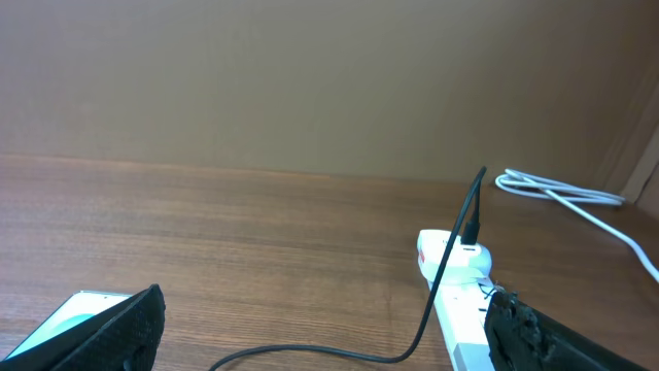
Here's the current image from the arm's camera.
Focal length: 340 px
the phone at (88, 303) left/right of gripper	left
axial distance tip to the phone at (88, 303)	16.6 centimetres
